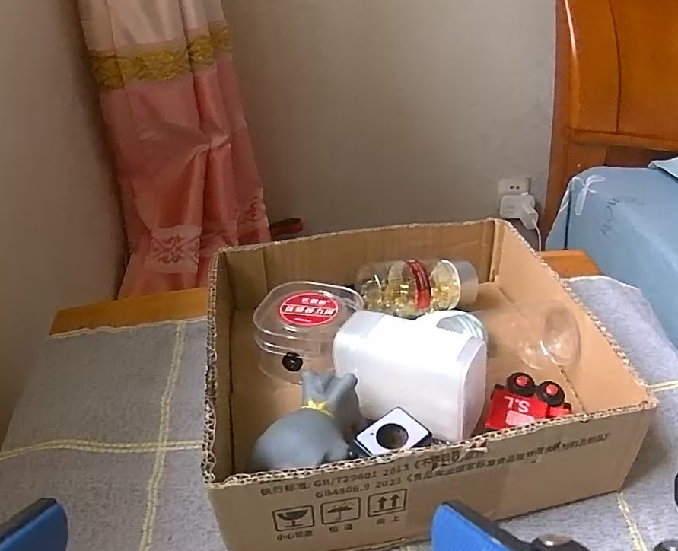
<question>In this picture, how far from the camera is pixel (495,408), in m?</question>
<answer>About 0.325 meters</answer>
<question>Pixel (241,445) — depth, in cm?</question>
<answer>About 34.0 centimeters</answer>
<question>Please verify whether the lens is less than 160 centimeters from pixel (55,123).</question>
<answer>Yes</answer>
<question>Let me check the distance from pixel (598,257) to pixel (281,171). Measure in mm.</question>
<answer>About 693 millimeters</answer>
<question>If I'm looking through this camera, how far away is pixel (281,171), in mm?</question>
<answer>About 1249 millimeters</answer>
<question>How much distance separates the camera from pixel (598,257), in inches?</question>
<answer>About 40.3 inches</answer>
